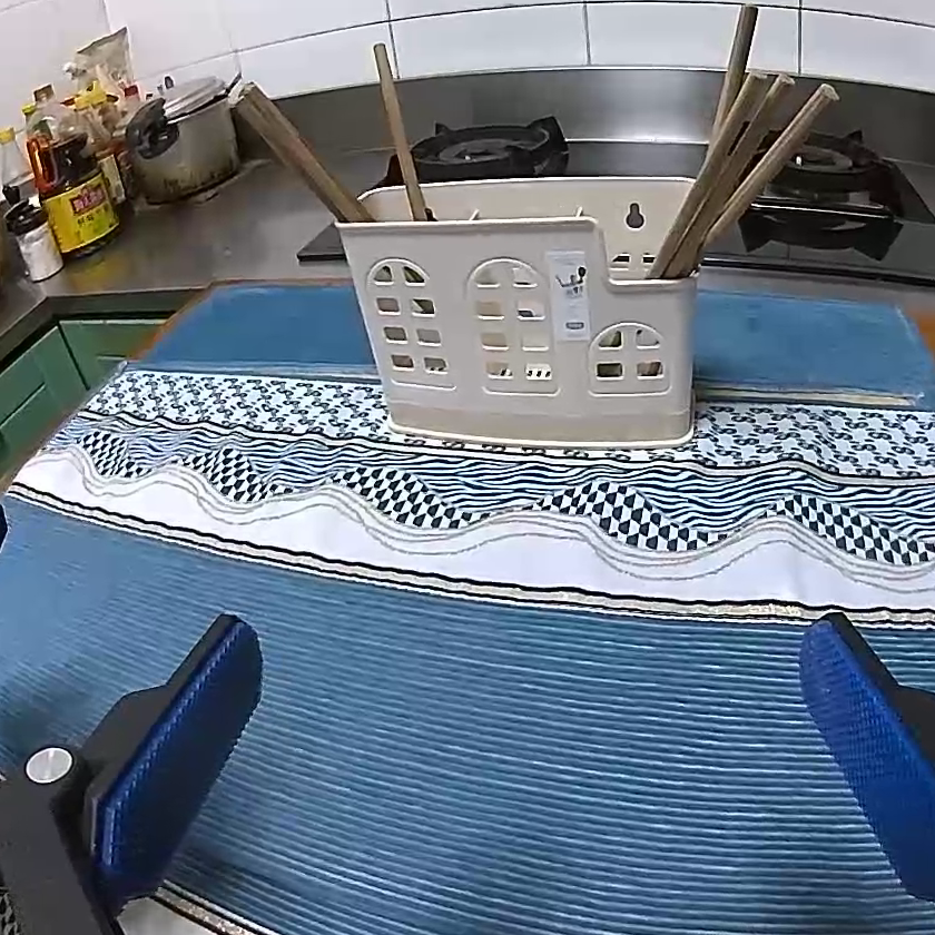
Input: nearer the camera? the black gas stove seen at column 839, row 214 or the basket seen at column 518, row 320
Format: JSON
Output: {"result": "basket"}
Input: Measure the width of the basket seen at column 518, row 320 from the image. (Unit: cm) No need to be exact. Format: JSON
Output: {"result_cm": 18}
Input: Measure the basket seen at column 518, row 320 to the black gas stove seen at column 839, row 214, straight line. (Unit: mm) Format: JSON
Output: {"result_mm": 535}
